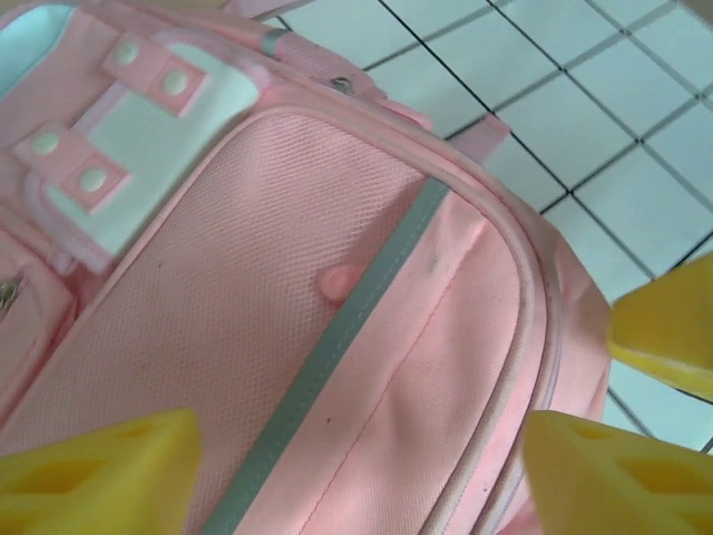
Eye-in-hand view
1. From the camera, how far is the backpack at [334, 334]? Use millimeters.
152 millimetres
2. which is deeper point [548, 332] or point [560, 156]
point [560, 156]
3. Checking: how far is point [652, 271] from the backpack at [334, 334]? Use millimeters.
321 millimetres
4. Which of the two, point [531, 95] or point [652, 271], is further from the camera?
point [531, 95]
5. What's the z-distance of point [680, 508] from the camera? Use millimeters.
58 millimetres
